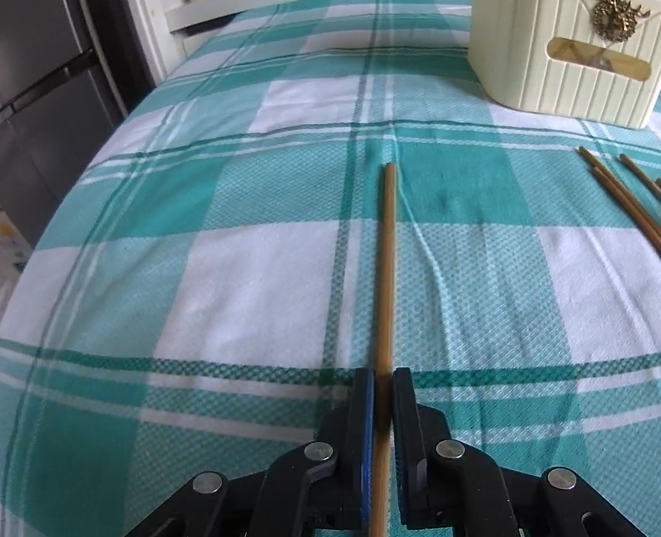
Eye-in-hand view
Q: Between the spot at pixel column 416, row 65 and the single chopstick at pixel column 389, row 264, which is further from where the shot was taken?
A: spot at pixel column 416, row 65
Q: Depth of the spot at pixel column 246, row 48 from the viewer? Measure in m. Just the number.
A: 0.395
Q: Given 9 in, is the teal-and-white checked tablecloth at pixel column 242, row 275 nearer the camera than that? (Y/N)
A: Y
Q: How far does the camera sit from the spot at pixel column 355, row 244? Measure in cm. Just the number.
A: 16.6
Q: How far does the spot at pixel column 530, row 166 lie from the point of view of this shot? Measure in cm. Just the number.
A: 18.8
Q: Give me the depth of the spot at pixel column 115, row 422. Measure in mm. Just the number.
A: 128
